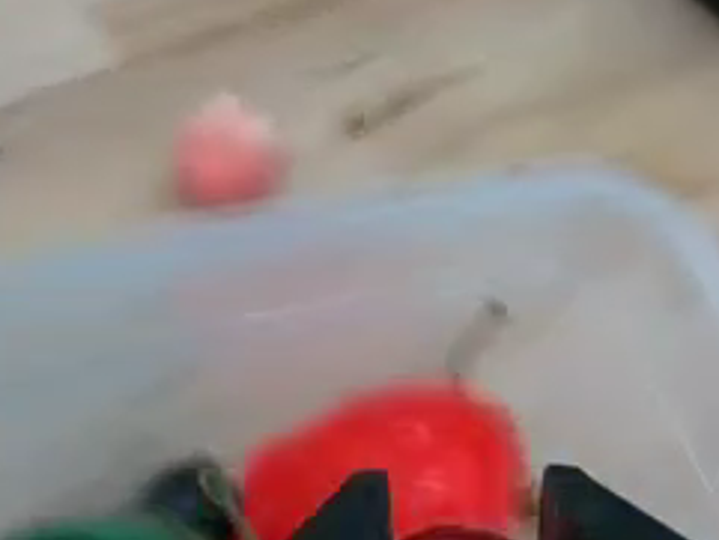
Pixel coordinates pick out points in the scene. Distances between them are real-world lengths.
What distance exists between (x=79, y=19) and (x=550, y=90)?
0.147m

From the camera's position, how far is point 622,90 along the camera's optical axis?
0.327 metres

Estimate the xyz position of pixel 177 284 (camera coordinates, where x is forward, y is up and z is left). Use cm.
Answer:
(15.0, -0.3, 2.8)

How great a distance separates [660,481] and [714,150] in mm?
126

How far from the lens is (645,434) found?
0.840 feet

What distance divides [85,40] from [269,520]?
16.2cm

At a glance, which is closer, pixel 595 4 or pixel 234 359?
pixel 234 359

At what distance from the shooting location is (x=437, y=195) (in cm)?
17.6

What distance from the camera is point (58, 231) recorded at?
24.6 cm

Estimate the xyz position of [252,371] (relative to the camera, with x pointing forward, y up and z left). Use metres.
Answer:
(0.238, -0.025, 0.026)

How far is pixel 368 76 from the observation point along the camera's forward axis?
0.301 meters

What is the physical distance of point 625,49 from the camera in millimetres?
338

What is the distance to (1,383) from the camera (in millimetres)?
222

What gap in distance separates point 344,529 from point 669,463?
18.8 cm

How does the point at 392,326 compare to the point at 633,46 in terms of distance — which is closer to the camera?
the point at 392,326

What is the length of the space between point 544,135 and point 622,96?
0.038 meters

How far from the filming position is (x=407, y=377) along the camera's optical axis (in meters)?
0.247

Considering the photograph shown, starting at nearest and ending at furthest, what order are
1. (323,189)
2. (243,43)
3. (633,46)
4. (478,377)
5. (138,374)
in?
(138,374) → (478,377) → (323,189) → (243,43) → (633,46)

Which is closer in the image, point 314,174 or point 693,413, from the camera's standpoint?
point 693,413

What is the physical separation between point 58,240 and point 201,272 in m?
0.106

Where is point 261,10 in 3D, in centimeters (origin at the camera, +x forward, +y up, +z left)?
(30.5, 7.9, 3.0)

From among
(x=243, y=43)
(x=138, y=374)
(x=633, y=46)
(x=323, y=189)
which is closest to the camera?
(x=138, y=374)

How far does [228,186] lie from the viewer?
0.809 feet
